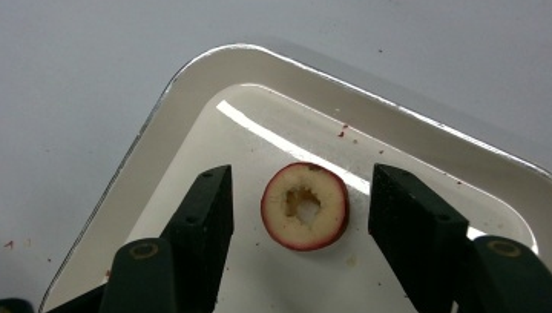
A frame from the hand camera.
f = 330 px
The image puts the spot at pixel (301, 186) at a depth of 4.2 inches.
Comparing the spot at pixel (154, 312) with the spot at pixel (514, 135), the nearer to the camera is the spot at pixel (154, 312).
The spot at pixel (221, 56) and the spot at pixel (154, 312) are 4.0 inches apart.
The camera is separated from the spot at pixel (164, 192) by 5.5 inches.
Comparing the spot at pixel (158, 175) and the spot at pixel (468, 283), the more distant object is the spot at pixel (158, 175).
The depth of the spot at pixel (221, 56) is 5.1 inches.
